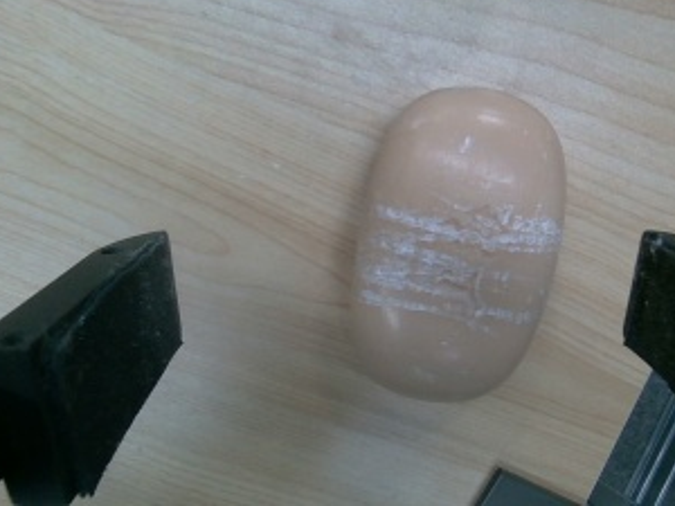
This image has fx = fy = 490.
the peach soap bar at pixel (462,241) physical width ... 5.5 cm
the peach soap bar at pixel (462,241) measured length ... 8.7 cm
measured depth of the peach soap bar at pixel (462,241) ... 12.8 cm
